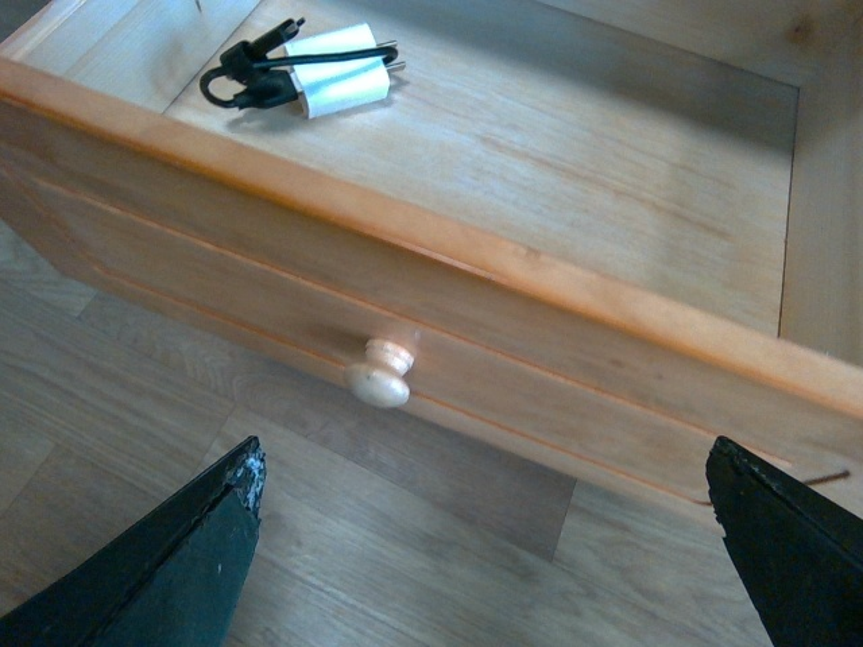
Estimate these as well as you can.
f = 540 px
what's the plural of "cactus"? cacti or cactuses
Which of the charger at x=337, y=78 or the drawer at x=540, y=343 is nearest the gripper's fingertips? the drawer
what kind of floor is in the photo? It's a wood-look plank floor in brownish-grey tones.
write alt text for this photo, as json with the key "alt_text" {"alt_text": "An open wooden drawer holding a white plug adapter and a black cable, with dark gripper fingers in the foreground"}
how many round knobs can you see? just one
